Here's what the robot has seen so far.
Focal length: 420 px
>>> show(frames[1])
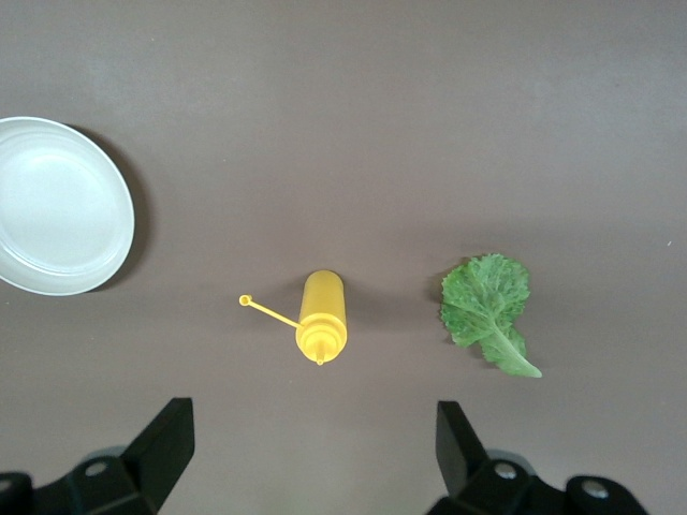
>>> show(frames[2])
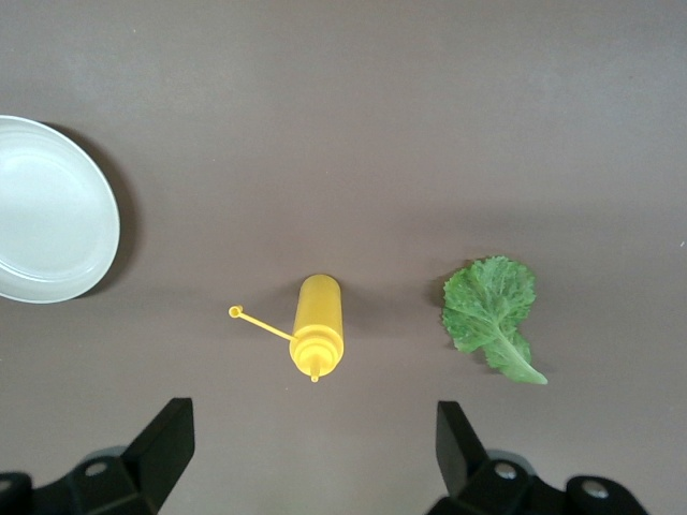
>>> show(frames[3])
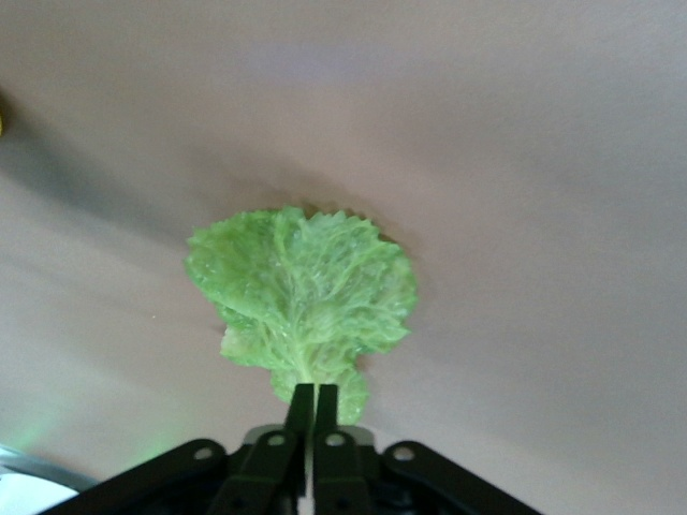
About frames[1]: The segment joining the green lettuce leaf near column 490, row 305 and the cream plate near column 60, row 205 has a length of 20.3 inches.
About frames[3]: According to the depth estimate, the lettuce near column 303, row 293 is 7.2 inches from the camera.
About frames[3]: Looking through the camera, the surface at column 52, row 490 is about 17.8 inches away.
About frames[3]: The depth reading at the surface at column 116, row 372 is 12.0 inches.
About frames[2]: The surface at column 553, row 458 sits 22.6 inches from the camera.
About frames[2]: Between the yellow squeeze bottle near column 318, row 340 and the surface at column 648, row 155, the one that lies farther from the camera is the surface at column 648, row 155.
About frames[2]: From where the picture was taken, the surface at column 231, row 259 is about 18.8 inches away.
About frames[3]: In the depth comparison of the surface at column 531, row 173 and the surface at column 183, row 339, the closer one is the surface at column 531, row 173.
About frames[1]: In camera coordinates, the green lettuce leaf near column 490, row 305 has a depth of 19.7 inches.
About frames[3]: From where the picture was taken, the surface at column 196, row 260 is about 7.1 inches away.
